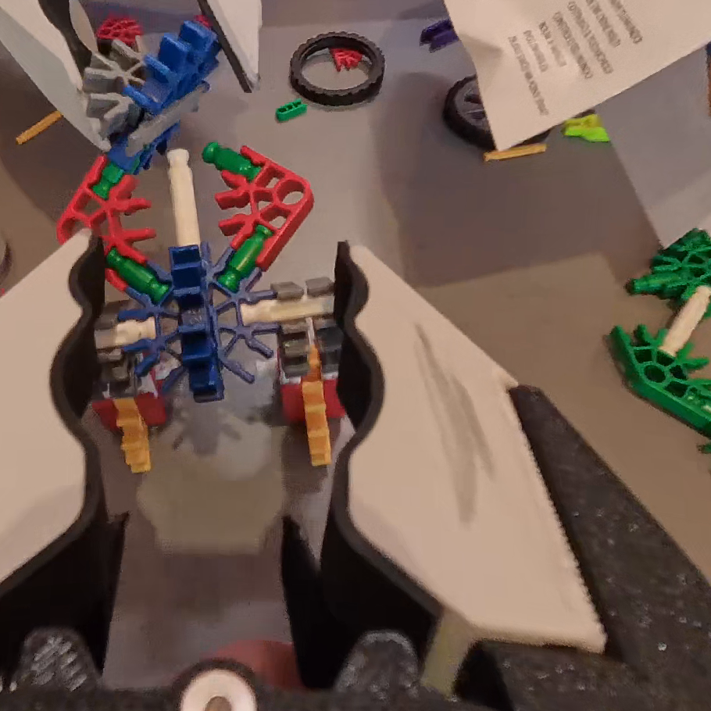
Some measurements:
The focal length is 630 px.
> does the camera sit more than 0.5 meters from the spot at [465, 317]
(yes/no)
No.
> What's nearer the camera in this picture, the spot at [585, 297] or the spot at [560, 564]?
spot at [560, 564]
> Let me know the depth of the spot at [641, 573]. Report lengths in metres.
0.08
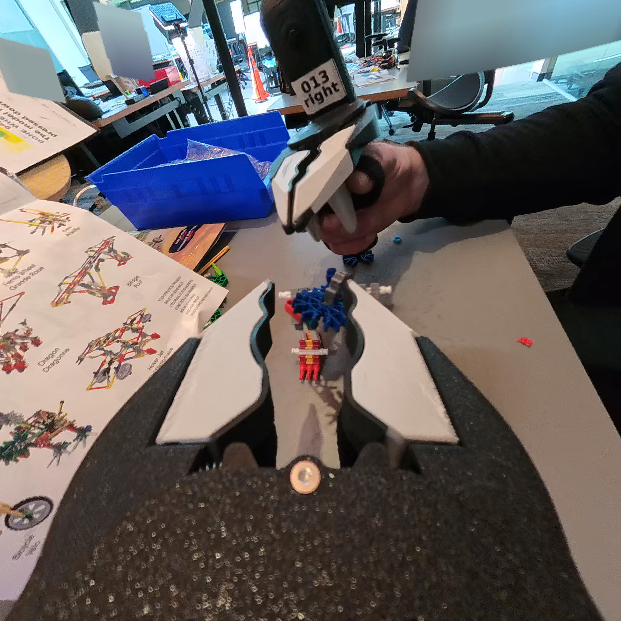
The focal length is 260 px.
> does the camera sit more than 1.1 meters from the spot at [121, 225]
(yes/no)
No.
> What's nearer the camera in this picture, the spot at [511, 387] or the spot at [596, 290]?
spot at [511, 387]
> Let me know the depth of the spot at [296, 10]. Report lengths in metres.
0.18
